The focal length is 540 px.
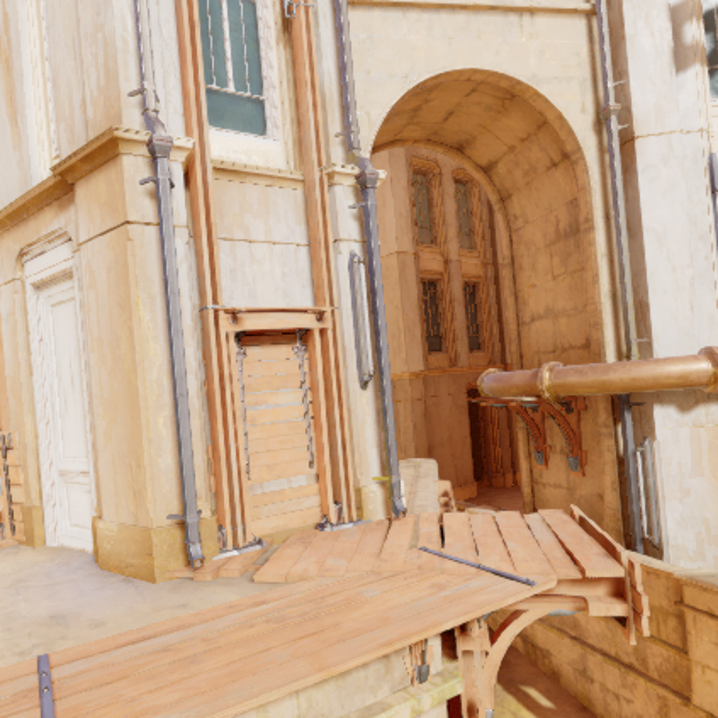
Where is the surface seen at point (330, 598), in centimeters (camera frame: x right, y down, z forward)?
(-26, 203, 449)

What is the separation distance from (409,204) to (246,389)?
13.7 metres

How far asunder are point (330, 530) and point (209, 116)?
18.1 feet

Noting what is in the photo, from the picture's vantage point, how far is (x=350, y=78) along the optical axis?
24.5 ft

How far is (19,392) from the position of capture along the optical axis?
7150 millimetres

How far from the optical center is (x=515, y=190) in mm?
12035

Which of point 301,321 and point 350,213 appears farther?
point 350,213

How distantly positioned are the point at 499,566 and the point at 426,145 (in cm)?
950

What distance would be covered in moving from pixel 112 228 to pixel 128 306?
881mm

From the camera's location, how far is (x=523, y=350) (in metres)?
12.3

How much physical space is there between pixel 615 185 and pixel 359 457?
6.57 metres

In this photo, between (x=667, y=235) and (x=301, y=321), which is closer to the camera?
(x=301, y=321)

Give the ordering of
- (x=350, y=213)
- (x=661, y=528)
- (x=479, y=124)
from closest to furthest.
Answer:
1. (x=350, y=213)
2. (x=661, y=528)
3. (x=479, y=124)

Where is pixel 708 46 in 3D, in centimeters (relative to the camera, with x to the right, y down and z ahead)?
(579, -524, 1046)

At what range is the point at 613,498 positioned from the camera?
32.4 ft

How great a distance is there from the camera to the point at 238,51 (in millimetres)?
7381

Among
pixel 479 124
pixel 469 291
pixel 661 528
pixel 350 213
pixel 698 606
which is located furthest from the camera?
pixel 469 291

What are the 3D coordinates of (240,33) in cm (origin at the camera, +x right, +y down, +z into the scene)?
(-165, -437, 743)

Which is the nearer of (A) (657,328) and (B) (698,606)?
(B) (698,606)

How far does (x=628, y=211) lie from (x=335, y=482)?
6.97m

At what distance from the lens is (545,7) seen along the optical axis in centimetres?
1000

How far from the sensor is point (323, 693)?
4282 millimetres

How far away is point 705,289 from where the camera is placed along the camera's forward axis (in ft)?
32.2
